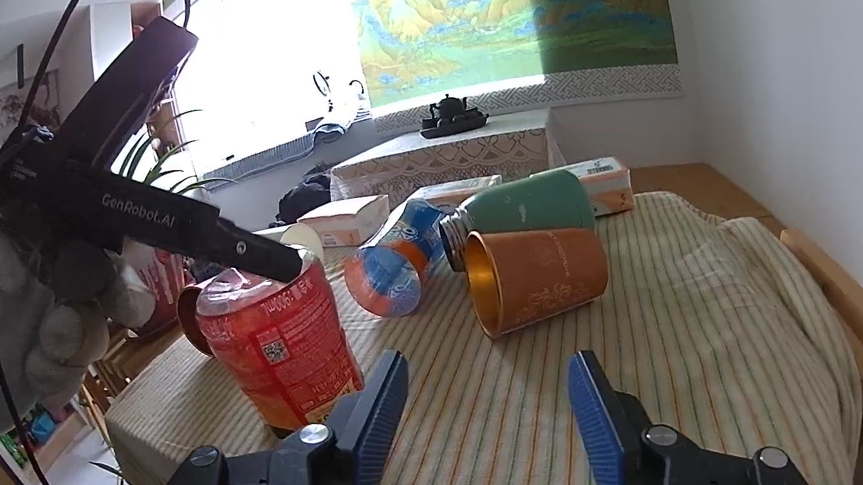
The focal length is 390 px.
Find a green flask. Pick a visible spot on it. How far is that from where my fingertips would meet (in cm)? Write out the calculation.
Where the fingertips would meet: pixel (490, 364), depth ≈ 12.9 cm
Green flask: pixel (550, 199), depth ≈ 31.7 cm
Forward = object depth - fingertip depth = 31.7 - 12.9 = 18.8 cm
Right of the fingertips ≈ 5.1 cm
Down from the fingertips ≈ -8.3 cm
Total distance = √(forward² + right² + down²) = √(18.8² + 5.1² + (-8.3)²) = 21.2 cm
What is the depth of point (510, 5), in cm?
147.6
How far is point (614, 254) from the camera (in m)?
0.33
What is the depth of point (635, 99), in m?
1.58
